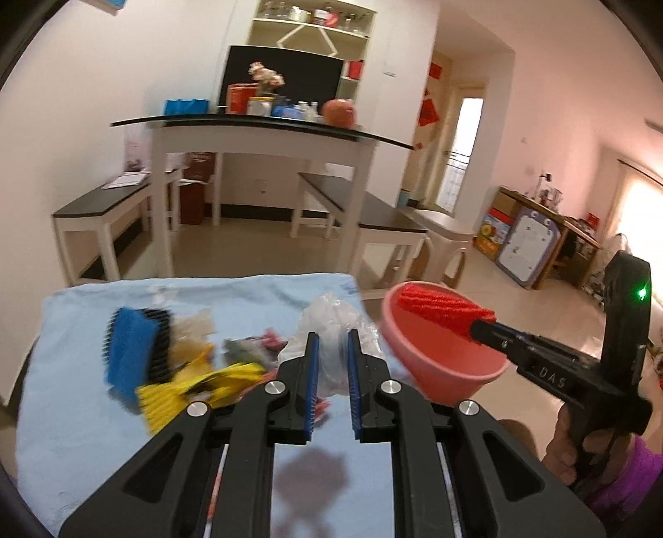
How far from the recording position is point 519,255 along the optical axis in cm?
195.2

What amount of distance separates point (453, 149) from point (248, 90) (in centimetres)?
278.3

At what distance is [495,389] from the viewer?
2.873ft

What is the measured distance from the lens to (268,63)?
3.526ft

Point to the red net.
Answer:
[441,310]

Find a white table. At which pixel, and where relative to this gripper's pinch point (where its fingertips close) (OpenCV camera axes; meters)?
(257, 136), offset (-0.196, -0.391, 0.449)

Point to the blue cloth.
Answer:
[83,434]

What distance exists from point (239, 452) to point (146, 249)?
1624 millimetres

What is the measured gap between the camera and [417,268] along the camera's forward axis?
4.144ft

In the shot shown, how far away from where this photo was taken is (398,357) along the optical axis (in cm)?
30.3

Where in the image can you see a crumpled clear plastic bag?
(331, 318)

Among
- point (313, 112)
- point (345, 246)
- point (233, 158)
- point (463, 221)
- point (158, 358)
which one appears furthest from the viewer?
point (463, 221)

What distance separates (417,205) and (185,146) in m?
3.31

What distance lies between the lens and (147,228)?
1.42 m

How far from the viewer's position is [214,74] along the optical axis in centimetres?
120.9

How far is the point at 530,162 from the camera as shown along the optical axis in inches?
82.37

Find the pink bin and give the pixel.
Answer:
[439,356]

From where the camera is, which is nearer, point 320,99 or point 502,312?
point 320,99

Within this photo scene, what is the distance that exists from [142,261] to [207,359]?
4.202 feet

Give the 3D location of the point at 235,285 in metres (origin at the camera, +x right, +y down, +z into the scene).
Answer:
(-0.145, 0.019, 0.363)

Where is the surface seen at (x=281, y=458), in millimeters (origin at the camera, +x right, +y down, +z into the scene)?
(-46, 169, 183)

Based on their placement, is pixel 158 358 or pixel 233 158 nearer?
pixel 158 358
